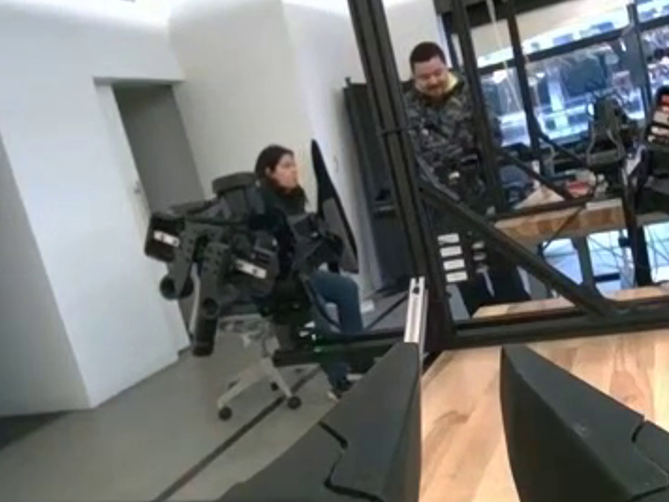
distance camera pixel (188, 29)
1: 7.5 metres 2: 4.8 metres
2

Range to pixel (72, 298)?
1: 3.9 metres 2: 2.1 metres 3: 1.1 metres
1

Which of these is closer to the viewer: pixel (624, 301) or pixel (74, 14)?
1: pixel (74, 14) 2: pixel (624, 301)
2

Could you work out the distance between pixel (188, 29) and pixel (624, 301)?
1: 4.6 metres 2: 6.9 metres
1

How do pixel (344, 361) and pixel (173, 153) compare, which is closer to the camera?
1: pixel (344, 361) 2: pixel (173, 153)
1

